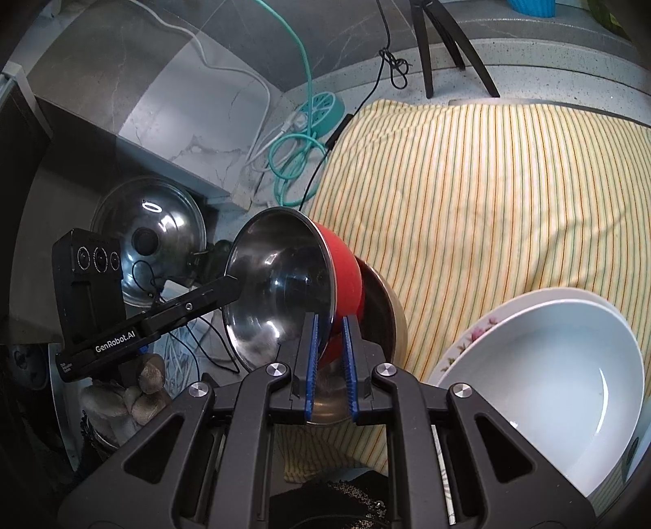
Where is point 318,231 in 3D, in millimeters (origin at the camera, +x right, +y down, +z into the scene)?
(-4, -14, 133)

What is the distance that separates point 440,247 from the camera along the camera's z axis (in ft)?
0.707

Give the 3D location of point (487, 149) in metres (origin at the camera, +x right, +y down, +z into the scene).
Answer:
(0.169, -0.114, 0.206)

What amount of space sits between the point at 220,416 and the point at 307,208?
0.357 m

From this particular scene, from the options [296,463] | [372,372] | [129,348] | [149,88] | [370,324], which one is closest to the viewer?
[372,372]

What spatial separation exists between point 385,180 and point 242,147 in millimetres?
359

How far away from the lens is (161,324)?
12.4cm

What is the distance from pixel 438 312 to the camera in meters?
0.201

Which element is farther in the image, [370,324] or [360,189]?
[360,189]

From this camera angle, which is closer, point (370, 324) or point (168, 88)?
point (370, 324)

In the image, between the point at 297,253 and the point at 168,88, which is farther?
the point at 168,88

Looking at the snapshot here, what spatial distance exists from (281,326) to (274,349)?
0.72 inches

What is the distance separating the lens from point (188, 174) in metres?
0.423

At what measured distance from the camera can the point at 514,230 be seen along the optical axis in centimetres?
17.3

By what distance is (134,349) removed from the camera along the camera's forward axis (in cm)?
10.7

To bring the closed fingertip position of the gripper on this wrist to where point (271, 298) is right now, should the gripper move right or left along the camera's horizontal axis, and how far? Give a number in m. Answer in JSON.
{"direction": "left", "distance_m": 0.044}

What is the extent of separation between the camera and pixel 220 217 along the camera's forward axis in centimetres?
59.3

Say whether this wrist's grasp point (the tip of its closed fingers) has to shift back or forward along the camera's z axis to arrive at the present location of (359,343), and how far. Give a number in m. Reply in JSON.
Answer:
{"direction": "back", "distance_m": 0.033}

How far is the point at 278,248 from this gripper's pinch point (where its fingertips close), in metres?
0.081

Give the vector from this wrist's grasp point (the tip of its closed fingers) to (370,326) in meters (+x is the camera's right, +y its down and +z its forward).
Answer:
(0.028, 0.010, 0.033)

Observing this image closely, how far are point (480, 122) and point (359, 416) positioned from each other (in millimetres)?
304

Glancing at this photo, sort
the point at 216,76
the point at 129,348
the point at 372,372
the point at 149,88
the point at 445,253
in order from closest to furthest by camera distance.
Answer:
the point at 372,372, the point at 129,348, the point at 445,253, the point at 149,88, the point at 216,76

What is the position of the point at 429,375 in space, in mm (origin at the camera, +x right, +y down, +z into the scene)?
(89, 103, 188)

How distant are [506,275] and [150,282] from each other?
57.7 cm

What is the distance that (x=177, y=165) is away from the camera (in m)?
0.391

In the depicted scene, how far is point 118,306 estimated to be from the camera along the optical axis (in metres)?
0.169

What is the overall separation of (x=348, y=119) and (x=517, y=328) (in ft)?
1.199
